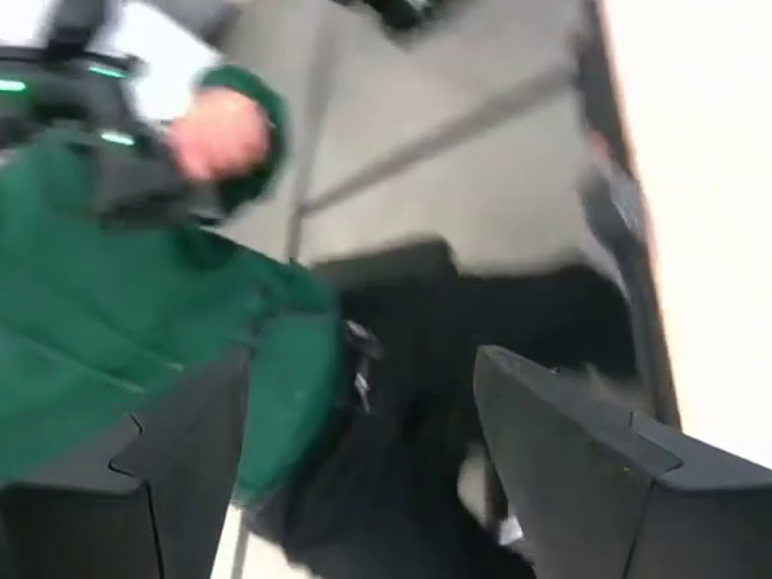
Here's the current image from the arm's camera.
(1) gripper pushed 0.2 m where it points... still short of the green hoodie at (x=55, y=336)?
Solution: yes
(2) Does the green hoodie at (x=55, y=336) sit on the left-hand side of the gripper in this picture?
Solution: yes
